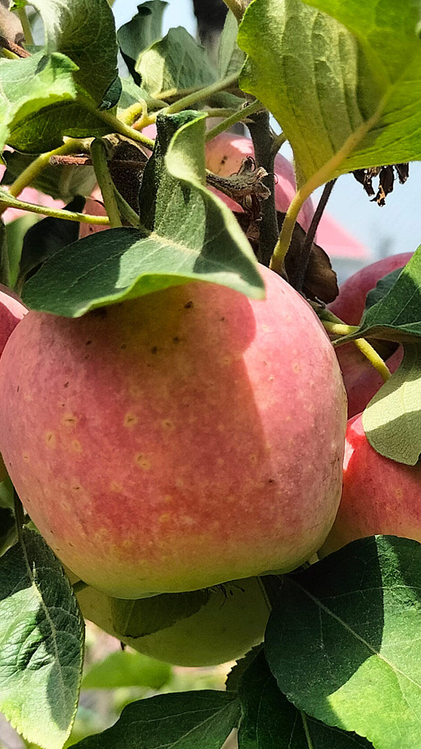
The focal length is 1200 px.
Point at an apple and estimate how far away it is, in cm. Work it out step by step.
Pixel: (226, 165)
Edges: (93, 191), (293, 171)
Size in the image = √((293 − 93)² + (191 − 171)²) = 201 px
True size ≈ 6.4 cm
Distance from the camera = focal length × true size / size in the image = 1200 × 6.4 / 201 = 38.2 cm
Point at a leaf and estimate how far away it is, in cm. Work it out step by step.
Pixel: (160, 242)
Edges: (39, 309), (214, 197)
Size in the image = √((214 − 39)² + (309 − 197)²) = 208 px
True size ≈ 4.3 cm
Distance from the camera = focal length × true size / size in the image = 1200 × 4.3 / 208 = 24.8 cm
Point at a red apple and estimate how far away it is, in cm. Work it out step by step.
Pixel: (193, 631)
Edges: (83, 615), (266, 624)
Size in the image = √((266 − 83)² + (624 − 615)²) = 183 px
True size ≈ 5.3 cm
Distance from the camera = focal length × true size / size in the image = 1200 × 5.3 / 183 = 34.8 cm
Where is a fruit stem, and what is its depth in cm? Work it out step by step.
Pixel: (105, 181)
Edges: (95, 138), (116, 227)
Size in the image = √((116 − 95)² + (227 − 138)²) = 91 px
True size ≈ 2.2 cm
Distance from the camera = focal length × true size / size in the image = 1200 × 2.2 / 91 = 29.0 cm
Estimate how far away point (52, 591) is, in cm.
30.4
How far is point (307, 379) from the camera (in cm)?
27.4
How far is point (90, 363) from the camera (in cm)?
26.6
